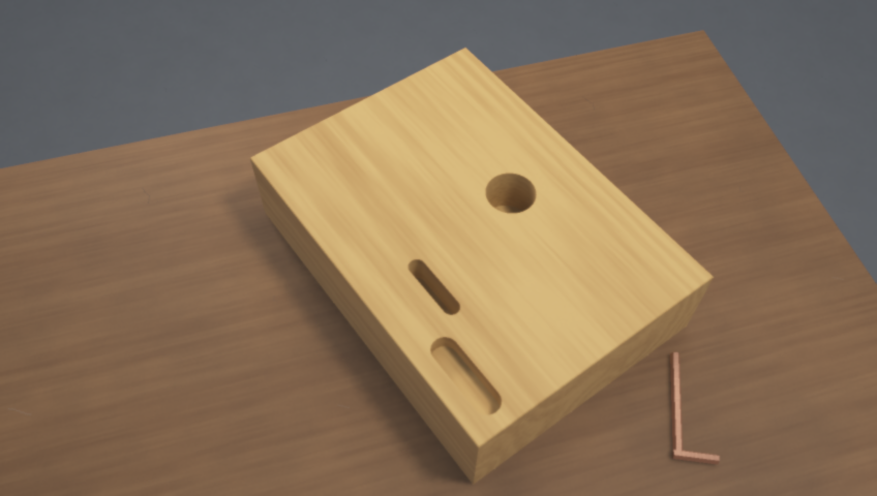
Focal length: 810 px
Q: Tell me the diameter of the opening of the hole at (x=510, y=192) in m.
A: ~0.028m
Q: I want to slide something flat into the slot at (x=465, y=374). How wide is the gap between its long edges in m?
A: ~0.014m
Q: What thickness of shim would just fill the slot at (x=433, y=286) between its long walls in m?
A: ~0.009m
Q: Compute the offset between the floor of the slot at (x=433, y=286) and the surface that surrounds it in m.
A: ~0.018m
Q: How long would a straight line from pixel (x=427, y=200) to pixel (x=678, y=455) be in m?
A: ~0.184m
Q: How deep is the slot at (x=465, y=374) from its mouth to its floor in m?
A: ~0.010m
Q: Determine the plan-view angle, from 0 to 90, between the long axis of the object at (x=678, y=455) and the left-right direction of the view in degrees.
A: ~82°
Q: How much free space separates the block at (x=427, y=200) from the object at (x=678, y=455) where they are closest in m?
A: ~0.007m
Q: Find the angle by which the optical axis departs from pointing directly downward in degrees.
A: ~34°
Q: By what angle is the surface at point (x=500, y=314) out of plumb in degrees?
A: ~90°
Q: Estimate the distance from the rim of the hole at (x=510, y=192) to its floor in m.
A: ~0.030m
